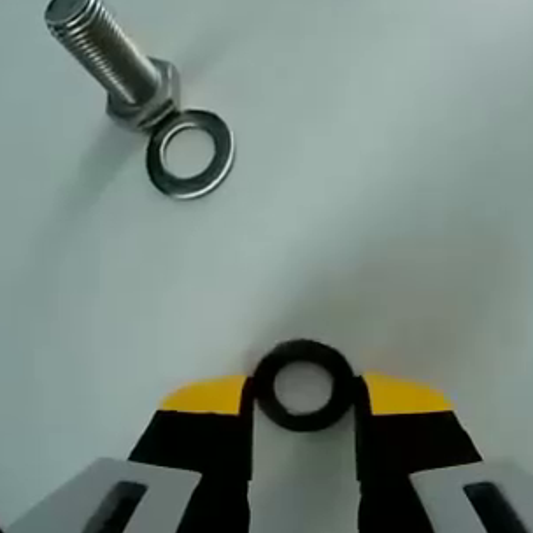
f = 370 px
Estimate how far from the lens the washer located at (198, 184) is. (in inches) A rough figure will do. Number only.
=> 5
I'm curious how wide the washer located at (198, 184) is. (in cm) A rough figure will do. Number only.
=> 4
